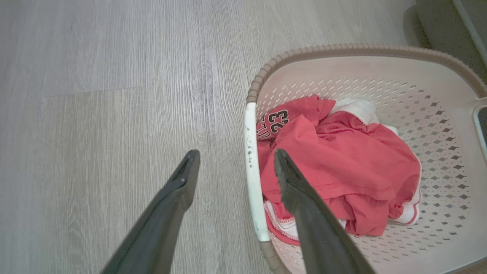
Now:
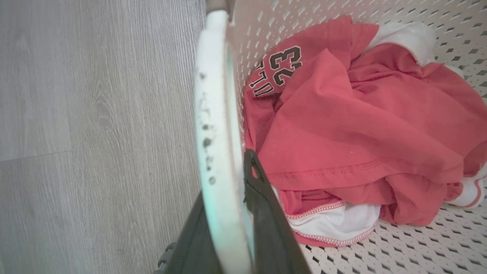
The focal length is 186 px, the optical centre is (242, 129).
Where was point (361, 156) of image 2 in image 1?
moved
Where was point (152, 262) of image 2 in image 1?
out of view
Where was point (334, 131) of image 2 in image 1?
moved
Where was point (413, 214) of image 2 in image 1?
moved
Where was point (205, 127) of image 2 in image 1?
moved
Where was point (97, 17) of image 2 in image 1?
[83, 120]
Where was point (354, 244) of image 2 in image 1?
out of view
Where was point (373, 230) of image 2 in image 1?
out of view
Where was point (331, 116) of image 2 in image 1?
moved
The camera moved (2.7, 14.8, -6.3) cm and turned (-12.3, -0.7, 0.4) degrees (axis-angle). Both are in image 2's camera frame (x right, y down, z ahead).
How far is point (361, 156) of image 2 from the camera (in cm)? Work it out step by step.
Match in image 1: it moved, so can't triangulate
Depth by eye ≈ 14.1 cm
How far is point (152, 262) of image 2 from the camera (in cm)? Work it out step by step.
Match in image 1: out of view, so can't triangulate
Depth by eye ≈ 35.2 cm
